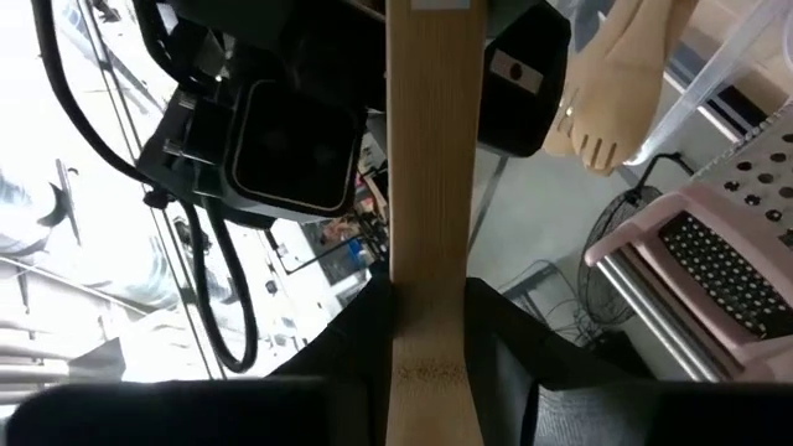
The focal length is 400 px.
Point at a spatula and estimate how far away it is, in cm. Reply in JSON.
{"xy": [621, 87], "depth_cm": 31.6}
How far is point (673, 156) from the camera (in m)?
1.523
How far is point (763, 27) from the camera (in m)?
0.210
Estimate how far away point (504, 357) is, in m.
0.069
